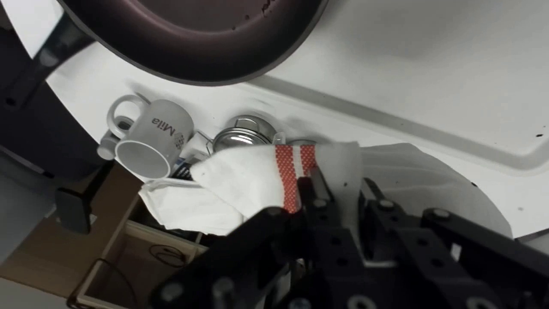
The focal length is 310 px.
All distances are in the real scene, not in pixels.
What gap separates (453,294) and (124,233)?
185.6 cm

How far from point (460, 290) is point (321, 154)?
0.10 metres

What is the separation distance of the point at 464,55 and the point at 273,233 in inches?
13.75

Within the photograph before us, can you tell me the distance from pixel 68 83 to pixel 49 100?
1.619ft

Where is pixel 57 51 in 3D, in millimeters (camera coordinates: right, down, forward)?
(-285, -136, 412)

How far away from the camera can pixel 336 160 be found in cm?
16.1

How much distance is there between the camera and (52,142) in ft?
3.34

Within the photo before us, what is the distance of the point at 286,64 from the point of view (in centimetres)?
40.4

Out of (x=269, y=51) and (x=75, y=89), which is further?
(x=75, y=89)

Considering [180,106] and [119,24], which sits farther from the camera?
[180,106]

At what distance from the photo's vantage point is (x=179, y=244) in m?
1.68

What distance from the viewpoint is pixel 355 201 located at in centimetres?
14.2

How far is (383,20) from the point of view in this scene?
342 millimetres

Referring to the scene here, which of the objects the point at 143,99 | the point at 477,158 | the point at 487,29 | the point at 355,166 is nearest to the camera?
the point at 355,166

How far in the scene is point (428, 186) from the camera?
6.48 inches

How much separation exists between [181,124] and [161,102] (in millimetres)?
44

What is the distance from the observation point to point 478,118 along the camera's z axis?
1.312 ft

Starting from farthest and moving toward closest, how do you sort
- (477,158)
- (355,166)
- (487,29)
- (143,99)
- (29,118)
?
(29,118)
(143,99)
(477,158)
(487,29)
(355,166)

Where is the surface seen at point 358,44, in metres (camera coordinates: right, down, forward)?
(0.096, -0.129, 0.366)

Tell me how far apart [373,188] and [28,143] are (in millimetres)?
1244

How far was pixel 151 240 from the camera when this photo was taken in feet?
5.61

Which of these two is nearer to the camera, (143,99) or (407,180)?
(407,180)

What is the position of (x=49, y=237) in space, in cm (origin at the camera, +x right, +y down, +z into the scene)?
(-115.4, 41.6, 160.9)
